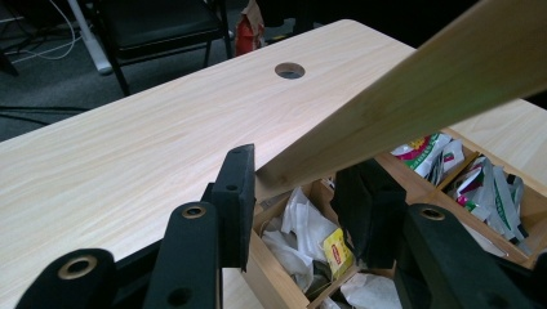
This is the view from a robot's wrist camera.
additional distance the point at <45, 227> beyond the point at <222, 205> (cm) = 19
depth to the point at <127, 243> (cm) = 26
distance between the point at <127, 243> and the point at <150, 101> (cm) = 21
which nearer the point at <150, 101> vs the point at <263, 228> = point at <263, 228>
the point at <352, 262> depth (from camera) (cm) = 20
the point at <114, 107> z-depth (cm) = 38
